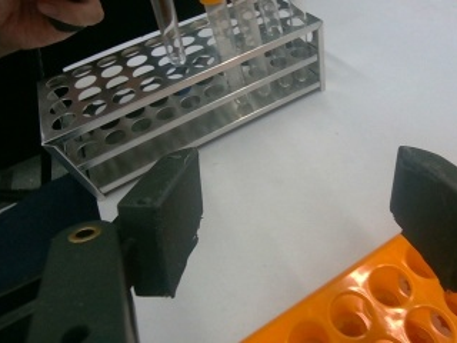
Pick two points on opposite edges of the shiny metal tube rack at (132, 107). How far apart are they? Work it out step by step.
Real span ≈ 24.1 cm
Edges: (48, 149), (321, 37)
Span in pixels = √((321 - 48)² + (149 - 37)²) = 295 px
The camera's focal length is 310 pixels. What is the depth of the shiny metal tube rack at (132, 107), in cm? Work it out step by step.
Depth = focal length · real span / span in pixels = 310 · 24.1 / 295 = 25.3 cm
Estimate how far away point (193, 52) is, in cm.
27.1
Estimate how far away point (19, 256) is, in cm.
28.3
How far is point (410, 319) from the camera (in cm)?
13.2
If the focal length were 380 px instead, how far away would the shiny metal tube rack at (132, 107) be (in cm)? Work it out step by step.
Depth = focal length · real span / span in pixels = 380 · 24.1 / 295 = 31.0 cm
